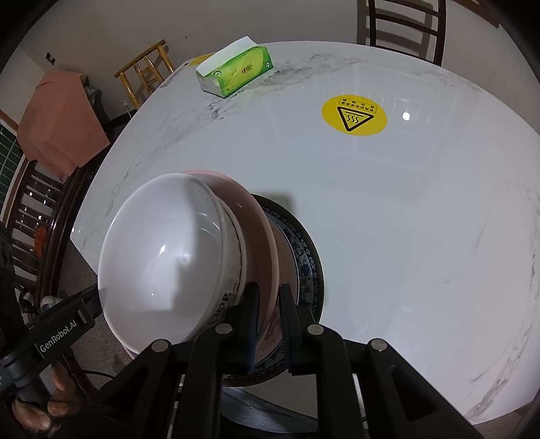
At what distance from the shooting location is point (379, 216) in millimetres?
194

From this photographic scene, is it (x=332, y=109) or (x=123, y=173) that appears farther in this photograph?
(x=123, y=173)

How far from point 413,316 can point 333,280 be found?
0.10 m

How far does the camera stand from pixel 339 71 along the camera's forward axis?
28.5cm

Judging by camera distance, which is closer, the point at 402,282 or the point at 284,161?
the point at 402,282

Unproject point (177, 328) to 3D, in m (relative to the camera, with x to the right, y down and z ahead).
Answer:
(-0.068, 0.071, 0.136)

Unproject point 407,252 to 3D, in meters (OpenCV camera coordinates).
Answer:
(0.143, 0.019, 0.175)

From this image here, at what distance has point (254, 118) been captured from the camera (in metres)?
0.29

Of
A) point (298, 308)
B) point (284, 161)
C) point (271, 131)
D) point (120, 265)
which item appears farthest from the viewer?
point (271, 131)

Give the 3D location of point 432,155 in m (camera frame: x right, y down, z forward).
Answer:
(0.219, -0.104, 0.194)

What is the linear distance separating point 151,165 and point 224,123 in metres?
0.15

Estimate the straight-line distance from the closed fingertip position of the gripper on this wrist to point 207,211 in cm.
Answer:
6.5

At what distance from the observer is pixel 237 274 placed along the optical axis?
0.10 m

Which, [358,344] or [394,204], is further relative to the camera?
[394,204]

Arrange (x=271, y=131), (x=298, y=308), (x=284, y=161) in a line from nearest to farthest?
(x=298, y=308)
(x=284, y=161)
(x=271, y=131)

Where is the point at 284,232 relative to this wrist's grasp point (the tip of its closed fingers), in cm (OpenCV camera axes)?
(1.5, -3.8, 6.4)

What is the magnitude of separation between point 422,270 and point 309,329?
0.545 feet

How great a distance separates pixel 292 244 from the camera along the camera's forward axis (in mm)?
189

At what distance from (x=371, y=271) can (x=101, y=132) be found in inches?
90.83

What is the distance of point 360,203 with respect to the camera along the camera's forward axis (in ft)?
0.67

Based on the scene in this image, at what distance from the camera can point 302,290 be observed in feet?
0.57

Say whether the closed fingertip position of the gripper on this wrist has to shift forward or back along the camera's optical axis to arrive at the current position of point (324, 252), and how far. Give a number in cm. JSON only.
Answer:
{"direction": "forward", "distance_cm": 7.0}

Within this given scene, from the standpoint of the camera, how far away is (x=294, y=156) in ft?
0.80

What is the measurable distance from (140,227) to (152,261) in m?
0.03

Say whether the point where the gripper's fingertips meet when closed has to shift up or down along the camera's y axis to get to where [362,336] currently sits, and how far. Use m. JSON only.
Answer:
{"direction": "down", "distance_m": 0.061}

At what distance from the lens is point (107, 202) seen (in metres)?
0.34

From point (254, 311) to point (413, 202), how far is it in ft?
0.68
